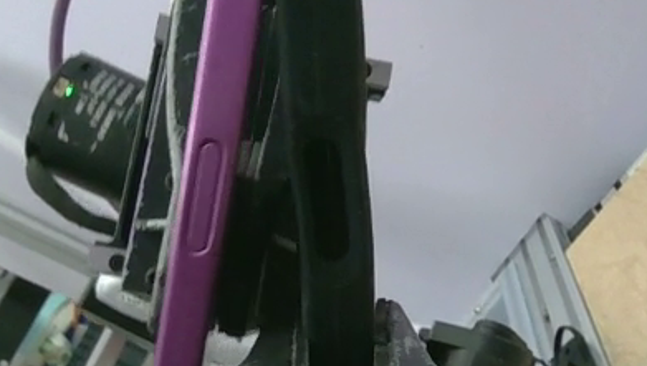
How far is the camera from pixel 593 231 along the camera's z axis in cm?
68.1

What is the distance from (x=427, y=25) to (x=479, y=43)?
0.053 meters

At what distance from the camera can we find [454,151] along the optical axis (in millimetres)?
766

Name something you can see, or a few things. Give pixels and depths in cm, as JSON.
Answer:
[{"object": "case", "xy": [320, 67], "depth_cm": 10.4}]

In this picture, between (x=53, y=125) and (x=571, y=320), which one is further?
(x=571, y=320)

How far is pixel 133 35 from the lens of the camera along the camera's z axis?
0.809m

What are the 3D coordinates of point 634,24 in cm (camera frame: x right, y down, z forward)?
(29.3, -14.9, 67.2)

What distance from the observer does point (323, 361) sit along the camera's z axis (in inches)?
4.00

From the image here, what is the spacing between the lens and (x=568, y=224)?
77.7cm

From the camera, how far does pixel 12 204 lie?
0.803m

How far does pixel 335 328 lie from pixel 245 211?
0.201 feet

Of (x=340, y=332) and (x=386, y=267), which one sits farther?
(x=386, y=267)

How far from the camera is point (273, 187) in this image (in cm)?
17.1

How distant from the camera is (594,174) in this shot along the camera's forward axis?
2.439ft

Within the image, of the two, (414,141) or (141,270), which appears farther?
(414,141)

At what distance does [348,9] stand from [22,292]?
124.0 centimetres

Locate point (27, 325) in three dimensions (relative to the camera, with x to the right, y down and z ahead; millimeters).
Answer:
(-496, 240, 1208)

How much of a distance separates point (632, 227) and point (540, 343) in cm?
13.7
